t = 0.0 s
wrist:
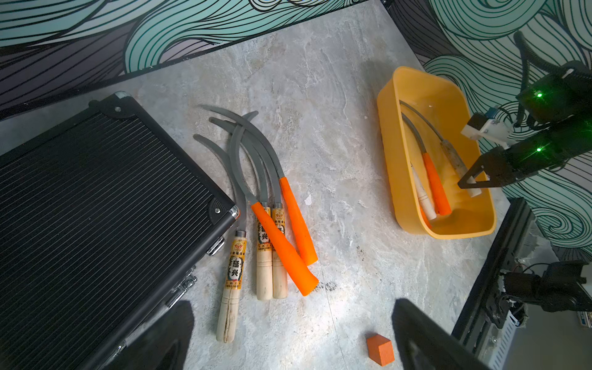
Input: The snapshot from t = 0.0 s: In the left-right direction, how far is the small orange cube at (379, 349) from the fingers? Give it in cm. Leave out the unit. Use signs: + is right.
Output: +14.3
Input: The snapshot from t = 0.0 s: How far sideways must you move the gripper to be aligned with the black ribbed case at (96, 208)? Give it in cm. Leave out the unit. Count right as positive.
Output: -20.8
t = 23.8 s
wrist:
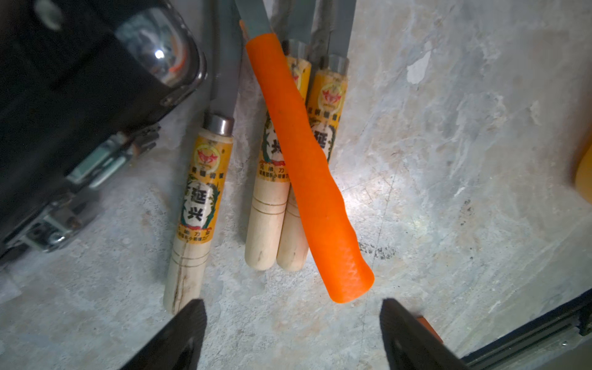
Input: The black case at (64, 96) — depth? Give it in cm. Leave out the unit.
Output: 6.1
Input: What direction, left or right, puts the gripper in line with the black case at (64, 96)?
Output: left
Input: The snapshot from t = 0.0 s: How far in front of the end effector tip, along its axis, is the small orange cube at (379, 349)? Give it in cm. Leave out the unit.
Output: 12.9
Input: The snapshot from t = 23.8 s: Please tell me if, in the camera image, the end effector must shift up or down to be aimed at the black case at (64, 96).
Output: up
